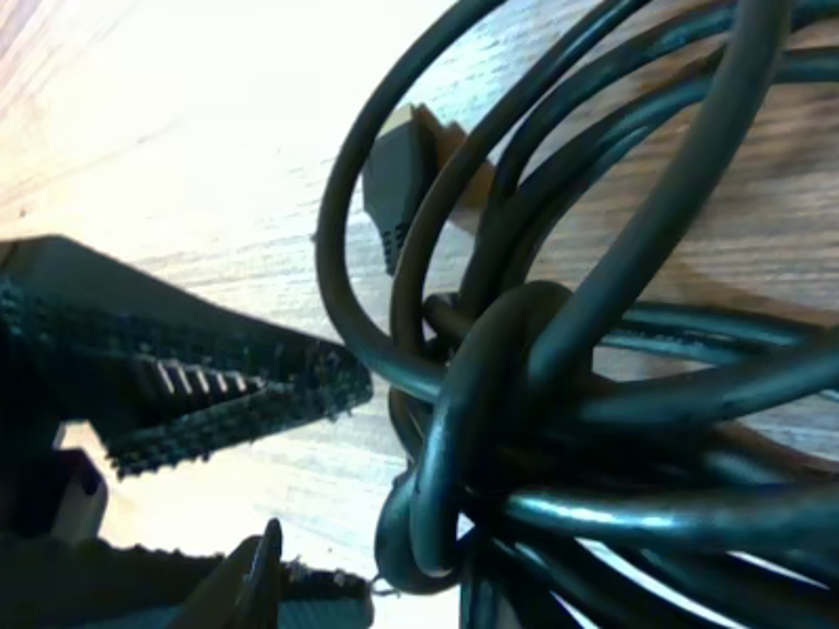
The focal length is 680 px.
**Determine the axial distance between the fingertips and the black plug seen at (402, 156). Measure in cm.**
10.0

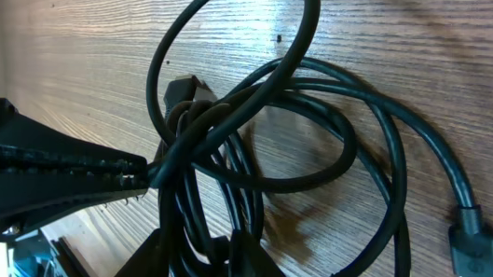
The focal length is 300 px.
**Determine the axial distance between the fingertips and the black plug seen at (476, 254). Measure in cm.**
1.4

